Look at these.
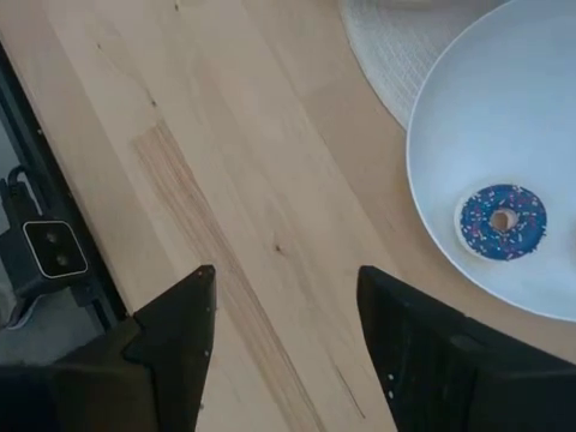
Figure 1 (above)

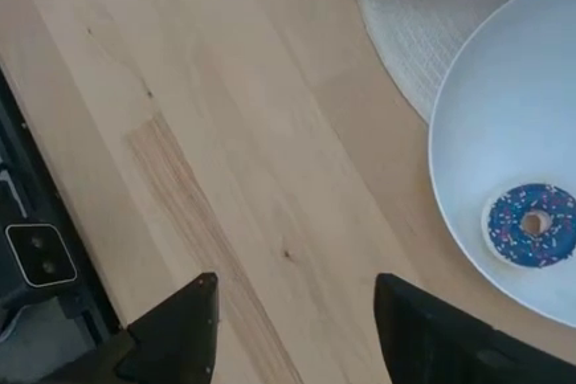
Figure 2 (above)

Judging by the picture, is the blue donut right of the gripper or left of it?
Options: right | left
right

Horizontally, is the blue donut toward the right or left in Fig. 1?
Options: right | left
right

